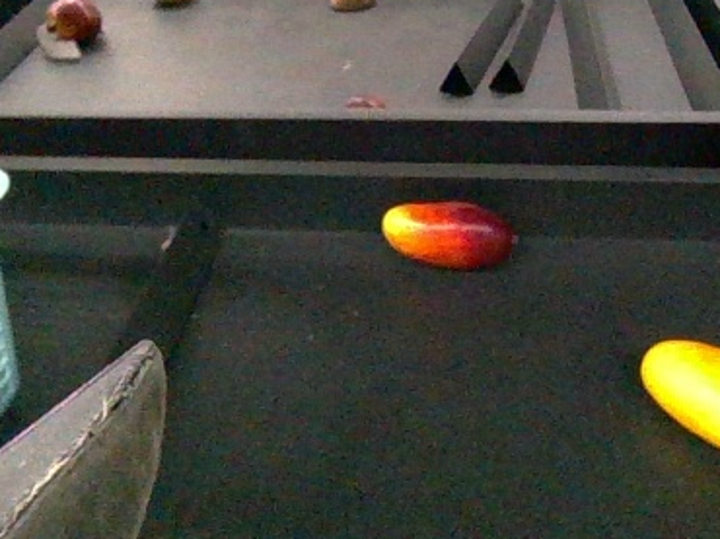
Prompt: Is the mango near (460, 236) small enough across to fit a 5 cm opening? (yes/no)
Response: no

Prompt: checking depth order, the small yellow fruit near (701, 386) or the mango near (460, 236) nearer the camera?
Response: the small yellow fruit

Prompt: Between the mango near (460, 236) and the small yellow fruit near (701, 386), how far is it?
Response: approx. 26.7 cm

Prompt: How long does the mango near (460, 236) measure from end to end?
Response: approx. 13.1 cm

